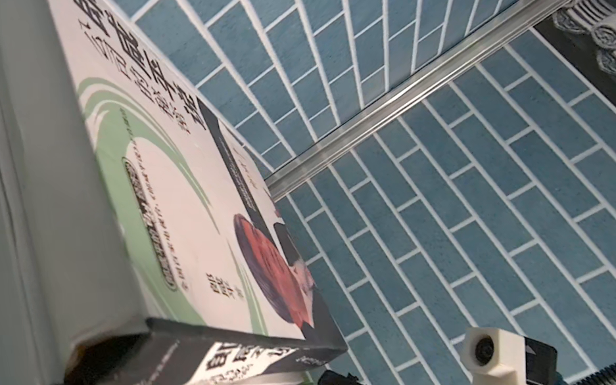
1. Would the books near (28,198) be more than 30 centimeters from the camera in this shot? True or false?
false
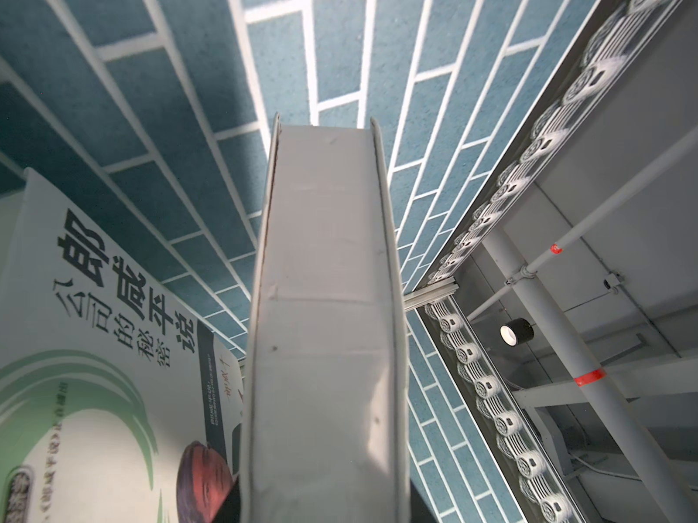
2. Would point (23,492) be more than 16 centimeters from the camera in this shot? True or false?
false
